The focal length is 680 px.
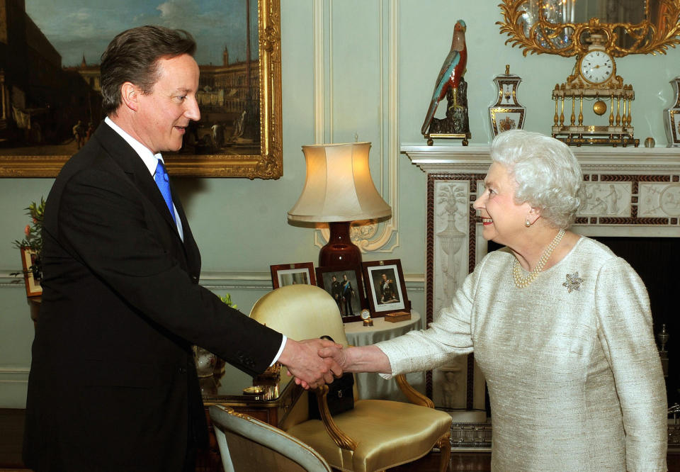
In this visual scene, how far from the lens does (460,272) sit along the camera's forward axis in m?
4.05

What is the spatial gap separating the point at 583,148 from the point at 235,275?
2.26 metres

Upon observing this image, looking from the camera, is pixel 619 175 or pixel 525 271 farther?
pixel 619 175

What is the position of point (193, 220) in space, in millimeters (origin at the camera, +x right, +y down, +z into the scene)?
(-945, -103, 4387)

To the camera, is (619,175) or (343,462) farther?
(619,175)

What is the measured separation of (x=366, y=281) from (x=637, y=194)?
163 cm

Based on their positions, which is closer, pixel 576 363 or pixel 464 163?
pixel 576 363

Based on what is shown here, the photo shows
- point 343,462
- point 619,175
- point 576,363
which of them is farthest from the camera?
point 619,175

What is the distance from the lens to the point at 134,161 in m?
1.90

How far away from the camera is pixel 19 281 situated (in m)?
4.54

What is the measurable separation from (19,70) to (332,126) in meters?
2.02

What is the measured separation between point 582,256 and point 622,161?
227 centimetres

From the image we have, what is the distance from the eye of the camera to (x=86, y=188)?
5.84 ft

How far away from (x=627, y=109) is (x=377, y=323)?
1966mm

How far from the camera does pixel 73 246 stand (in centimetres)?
177

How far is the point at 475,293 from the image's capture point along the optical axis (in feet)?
6.76

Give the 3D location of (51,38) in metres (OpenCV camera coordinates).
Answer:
(-1.81, -1.24, 4.25)

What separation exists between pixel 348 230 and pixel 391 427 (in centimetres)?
131

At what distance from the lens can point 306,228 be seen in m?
4.33

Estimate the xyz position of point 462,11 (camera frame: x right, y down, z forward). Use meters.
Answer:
(0.74, -1.35, 4.08)

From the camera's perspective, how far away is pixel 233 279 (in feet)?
14.4

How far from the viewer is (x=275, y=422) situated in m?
2.33

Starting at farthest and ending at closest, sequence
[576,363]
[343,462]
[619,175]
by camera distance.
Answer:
[619,175] > [343,462] > [576,363]
